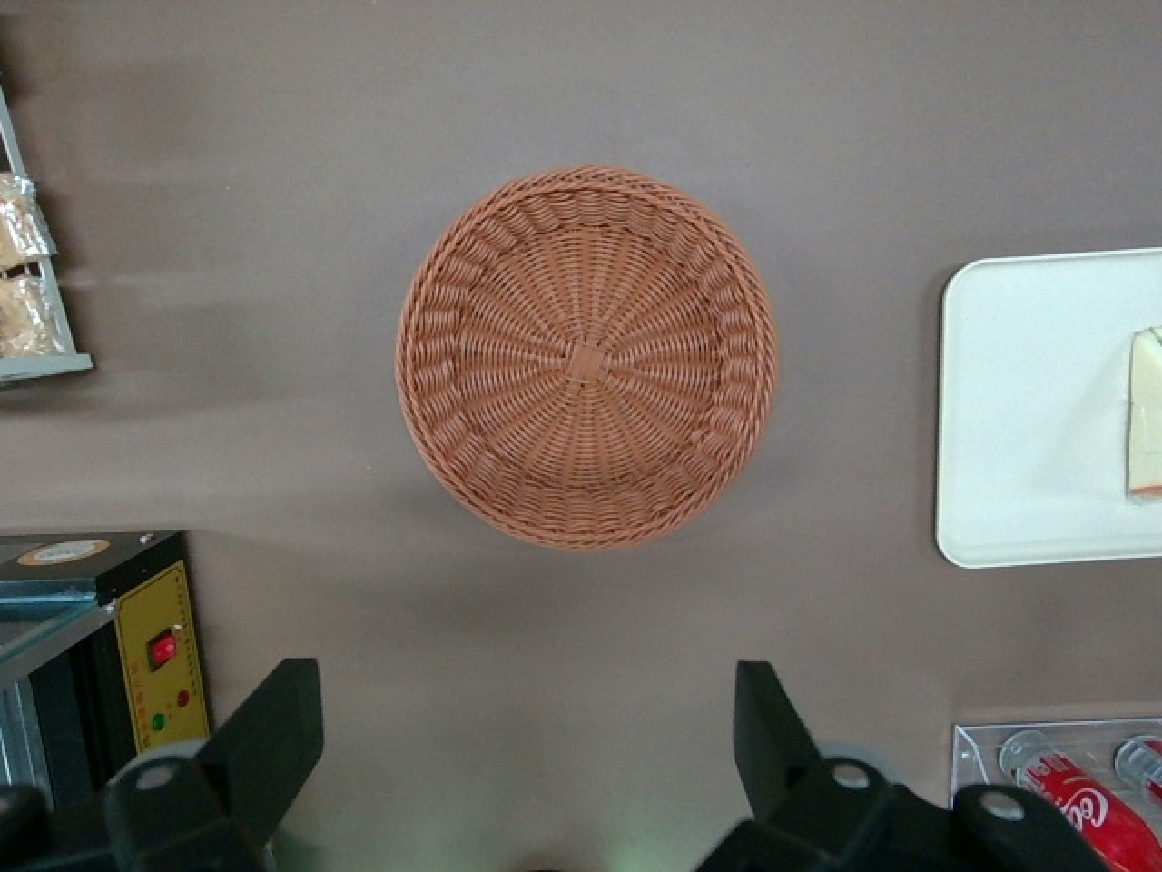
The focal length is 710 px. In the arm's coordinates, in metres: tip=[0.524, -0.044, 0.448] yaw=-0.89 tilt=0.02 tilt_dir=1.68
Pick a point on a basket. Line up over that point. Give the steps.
Basket: pixel (587, 356)
Spot straight below the gripper: (577, 427)
Gap right in the picture ≈ 0.009 m
Gap up in the picture ≈ 0.059 m
Picture right, in the arm's axes = (cos(yaw), sin(yaw)) = (cos(-0.89), sin(-0.89)) = (0.629, -0.777)
Picture up, in the arm's axes = (-sin(yaw), cos(yaw)) = (0.777, 0.629)
Move = gap right × picture right + gap up × picture up = 0.009 × (0.629, -0.777) + 0.059 × (0.777, 0.629) = (0.052, 0.030) m
New position = tip + move = (0.524, -0.044) + (0.052, 0.030) = (0.576, -0.014) m
Length of the move = √(0.052² + 0.030²) = 0.060 m
Lined up before the move (within 0.02 m)? 0.060 ≥ 0.02, so no
